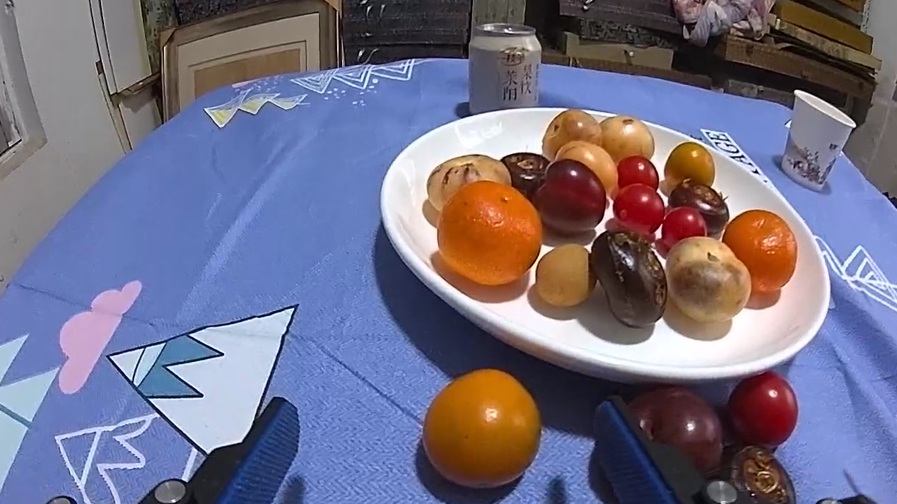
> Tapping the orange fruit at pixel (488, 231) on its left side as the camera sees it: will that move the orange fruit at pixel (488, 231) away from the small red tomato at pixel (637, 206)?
No.
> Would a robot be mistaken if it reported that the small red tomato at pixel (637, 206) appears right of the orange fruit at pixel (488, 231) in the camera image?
No.
